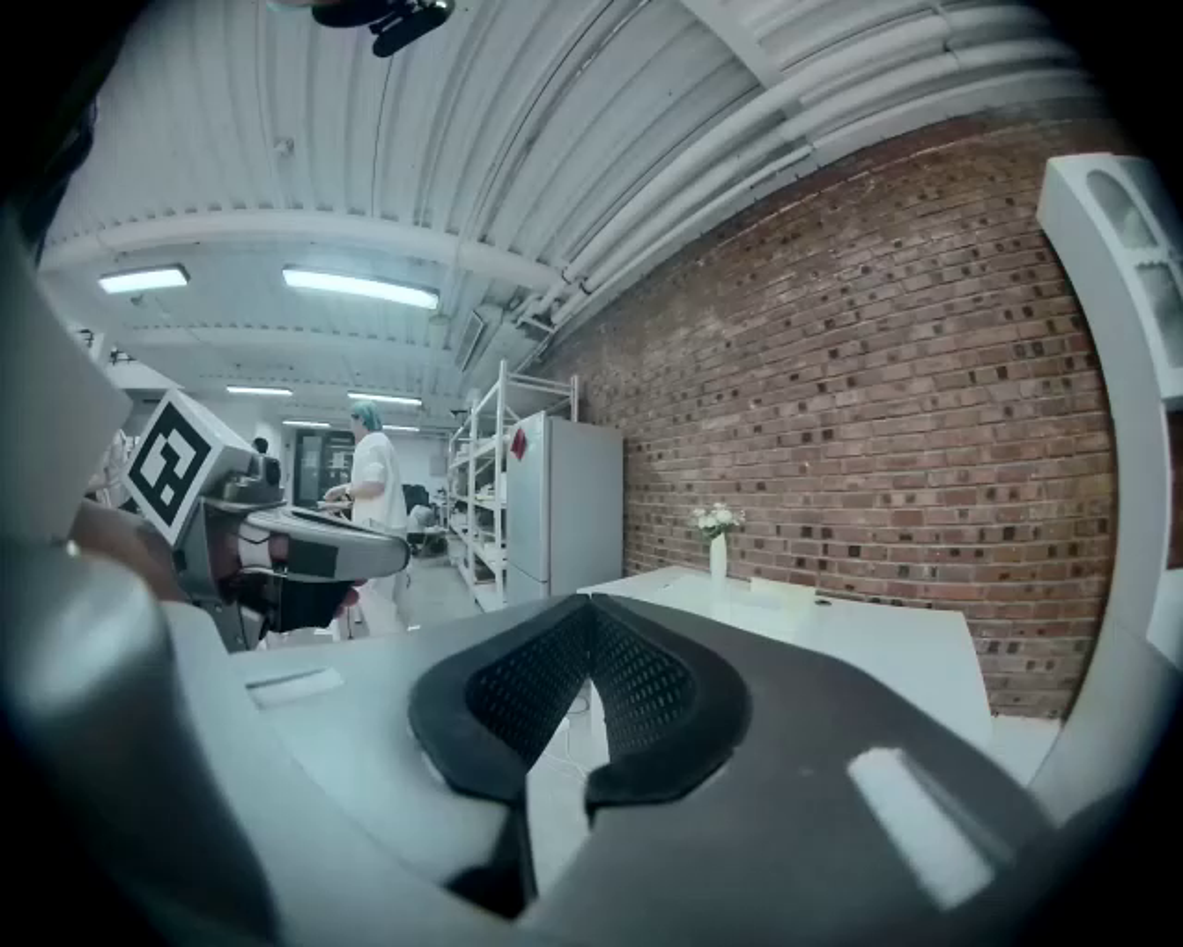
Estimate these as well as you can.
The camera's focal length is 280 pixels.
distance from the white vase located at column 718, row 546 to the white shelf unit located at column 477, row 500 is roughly 1846 millimetres
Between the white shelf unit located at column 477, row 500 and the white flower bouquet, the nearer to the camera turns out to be the white flower bouquet.
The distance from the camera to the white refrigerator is 1386 millimetres.
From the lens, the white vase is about 1116 millimetres away.
